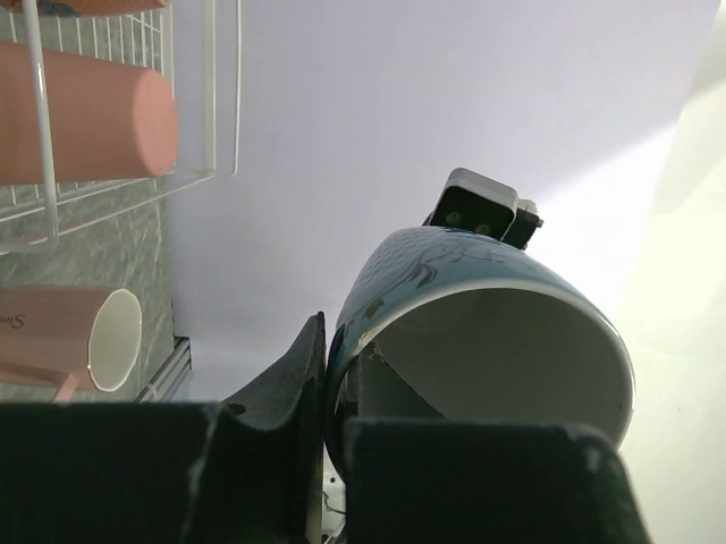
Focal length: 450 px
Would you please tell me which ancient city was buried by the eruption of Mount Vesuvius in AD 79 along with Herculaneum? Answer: Pompeii
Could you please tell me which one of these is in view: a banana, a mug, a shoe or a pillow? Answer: Mug
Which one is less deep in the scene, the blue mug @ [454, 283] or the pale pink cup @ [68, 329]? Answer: blue mug
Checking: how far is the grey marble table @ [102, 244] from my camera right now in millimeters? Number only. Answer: 528
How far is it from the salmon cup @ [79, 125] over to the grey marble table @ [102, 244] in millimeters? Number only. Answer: 353
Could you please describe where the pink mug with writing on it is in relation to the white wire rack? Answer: The pink mug is on the marbled grey surface next to the white wire rack.
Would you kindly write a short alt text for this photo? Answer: A robot gripper holds a light blue cup near a white wire rack and a pink mug.
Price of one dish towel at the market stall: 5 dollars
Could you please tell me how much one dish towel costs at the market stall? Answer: One dish towel costs 5 dollars.
